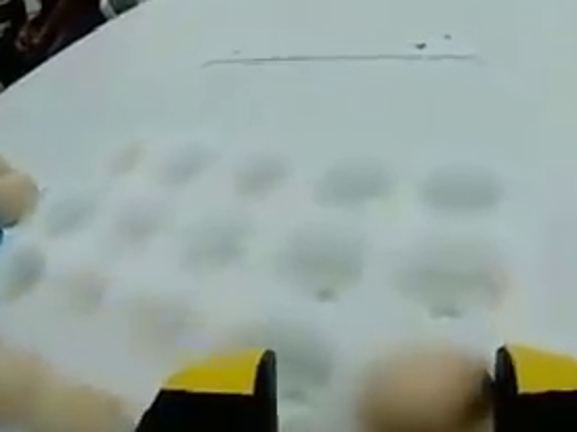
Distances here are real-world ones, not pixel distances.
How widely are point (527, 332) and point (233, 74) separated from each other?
14.24 inches

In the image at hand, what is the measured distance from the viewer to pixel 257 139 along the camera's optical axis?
1.032 feet

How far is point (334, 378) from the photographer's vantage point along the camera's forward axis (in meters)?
0.142

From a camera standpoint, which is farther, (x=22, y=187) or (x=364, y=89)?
(x=364, y=89)

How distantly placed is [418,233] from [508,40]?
0.893 ft

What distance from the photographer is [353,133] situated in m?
0.291

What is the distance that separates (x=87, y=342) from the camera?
0.174m

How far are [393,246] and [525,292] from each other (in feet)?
0.204

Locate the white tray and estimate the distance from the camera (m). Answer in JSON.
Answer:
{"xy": [336, 193], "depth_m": 0.225}

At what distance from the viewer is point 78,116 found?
0.447m

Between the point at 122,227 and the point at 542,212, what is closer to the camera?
the point at 542,212

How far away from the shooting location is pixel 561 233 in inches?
7.28

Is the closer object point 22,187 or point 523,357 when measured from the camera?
point 523,357

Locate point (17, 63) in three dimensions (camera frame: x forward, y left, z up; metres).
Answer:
(1.776, 1.359, 0.647)

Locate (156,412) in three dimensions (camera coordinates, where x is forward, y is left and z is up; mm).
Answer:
(83, 29, -41)

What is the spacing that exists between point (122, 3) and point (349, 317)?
6.976 ft

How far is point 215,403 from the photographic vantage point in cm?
8.7

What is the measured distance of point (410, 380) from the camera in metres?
0.133
